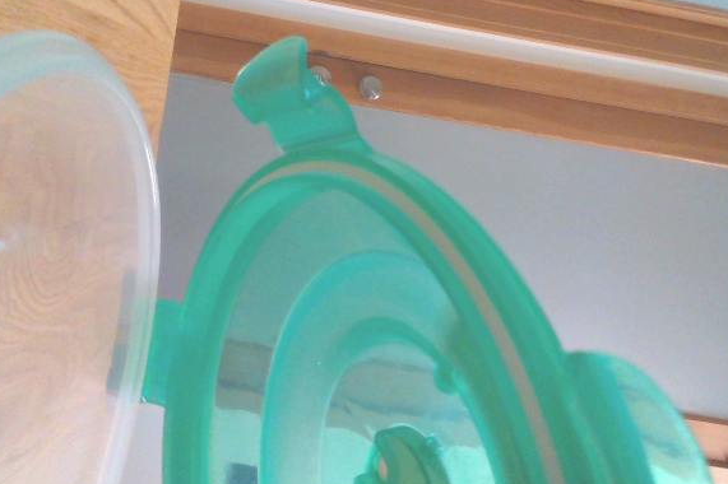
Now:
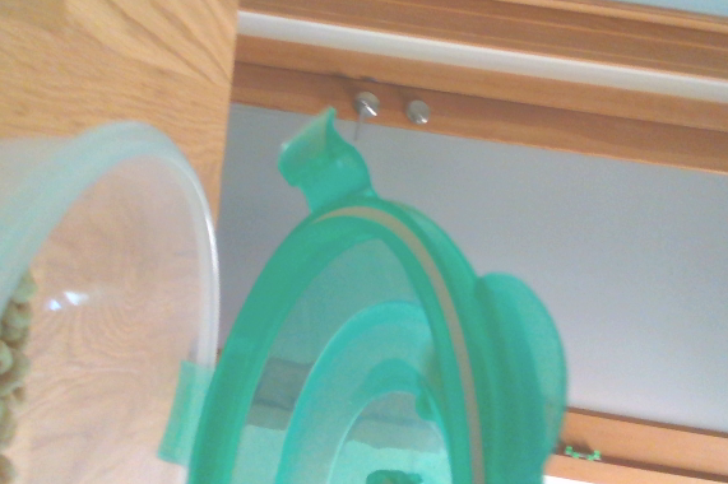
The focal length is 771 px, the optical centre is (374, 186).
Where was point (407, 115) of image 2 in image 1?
[359, 90]
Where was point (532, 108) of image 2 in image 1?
[484, 91]
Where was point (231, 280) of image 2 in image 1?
[172, 253]
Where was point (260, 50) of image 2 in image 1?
[210, 17]
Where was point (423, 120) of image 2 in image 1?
[376, 96]
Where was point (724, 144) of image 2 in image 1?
[670, 134]
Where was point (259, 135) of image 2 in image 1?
[206, 105]
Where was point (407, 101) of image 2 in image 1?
[360, 76]
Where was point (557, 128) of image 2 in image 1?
[509, 111]
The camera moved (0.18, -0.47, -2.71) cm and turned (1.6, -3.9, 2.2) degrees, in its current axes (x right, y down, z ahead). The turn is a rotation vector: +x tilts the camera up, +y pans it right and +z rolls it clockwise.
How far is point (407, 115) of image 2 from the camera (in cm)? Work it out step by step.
In image 1: (359, 90)
Lens distortion: small
With the camera's turn undone = (359, 90) rotated by (-1.6, 3.9, -2.2) degrees = (408, 111)
Shift in y = 111 − 115 = -4 px, too small to triangulate
Depth by eye ≈ 204.0 cm
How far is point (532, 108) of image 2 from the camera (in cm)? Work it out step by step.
In image 1: (484, 91)
Lens distortion: small
With the camera's turn undone = (484, 91) rotated by (-1.6, 3.9, -2.2) degrees = (534, 107)
Shift in x = 534 − 532 = 2 px, too small to triangulate
Depth by eye ≈ 203.1 cm
